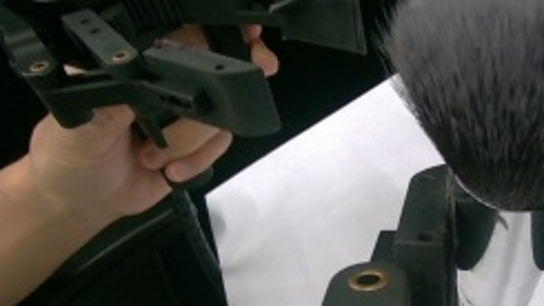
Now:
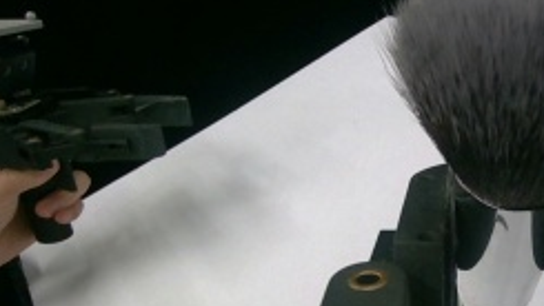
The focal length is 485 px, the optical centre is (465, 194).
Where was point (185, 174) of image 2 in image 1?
[359, 130]
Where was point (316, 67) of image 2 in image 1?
hidden
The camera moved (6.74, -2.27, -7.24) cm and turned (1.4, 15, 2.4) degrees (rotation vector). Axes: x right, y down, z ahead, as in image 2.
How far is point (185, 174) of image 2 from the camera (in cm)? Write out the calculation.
In image 1: (359, 130)
Lens distortion: small
Without the rotation = (359, 130) rotated by (-1.4, -15, -2.4) degrees = (212, 144)
Disparity in y = 144 − 174 = -30 px
Pixels from centre = 144 − 194 = -50 px
Depth = (focal length × move down − pixels from centre × move ahead) ÷ disparity = (485 × (-2.27) − (-50) × (-7.24)) ÷ (-30) = (-1100.95 − 362) ÷ (-30) = -1462.95 ÷ (-30) = 48.8 cm
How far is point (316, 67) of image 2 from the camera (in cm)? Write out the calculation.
In image 1: hidden, so can't triangulate
Depth ≈ 60.9 cm
